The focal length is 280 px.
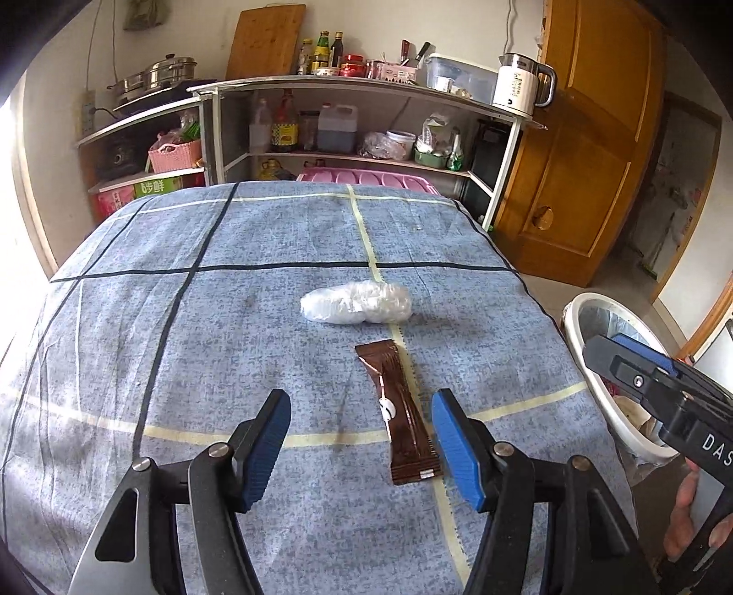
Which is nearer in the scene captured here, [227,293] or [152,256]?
[227,293]

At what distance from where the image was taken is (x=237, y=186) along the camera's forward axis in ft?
1.153

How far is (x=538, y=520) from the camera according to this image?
105 millimetres

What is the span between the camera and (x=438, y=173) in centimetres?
114.8

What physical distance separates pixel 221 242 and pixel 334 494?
25.2 centimetres

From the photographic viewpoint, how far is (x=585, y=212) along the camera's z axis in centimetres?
97.6

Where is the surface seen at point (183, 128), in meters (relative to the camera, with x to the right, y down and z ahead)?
(-0.633, -0.675, 0.665)

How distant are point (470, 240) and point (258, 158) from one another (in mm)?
1160

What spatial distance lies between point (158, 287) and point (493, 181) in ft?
3.847

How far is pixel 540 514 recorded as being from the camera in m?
0.107

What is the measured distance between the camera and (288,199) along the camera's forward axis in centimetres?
33.2

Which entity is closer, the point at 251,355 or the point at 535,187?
the point at 251,355

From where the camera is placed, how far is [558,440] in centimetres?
14.3

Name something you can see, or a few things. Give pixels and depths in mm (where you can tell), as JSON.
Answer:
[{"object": "blue checked tablecloth", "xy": [228, 320], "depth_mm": 186}, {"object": "bin", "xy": [578, 336], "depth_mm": 219}, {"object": "brown snack wrapper", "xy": [399, 412], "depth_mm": 146}, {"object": "metal shelf rack", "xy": [367, 87], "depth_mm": 655}, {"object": "crumpled clear plastic wad", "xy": [356, 302]}]

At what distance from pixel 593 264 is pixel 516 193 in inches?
27.37

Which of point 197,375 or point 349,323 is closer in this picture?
point 197,375

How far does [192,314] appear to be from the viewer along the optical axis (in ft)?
0.608

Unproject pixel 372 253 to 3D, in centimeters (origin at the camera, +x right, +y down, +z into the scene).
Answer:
(0.9, -6.4, 26.4)
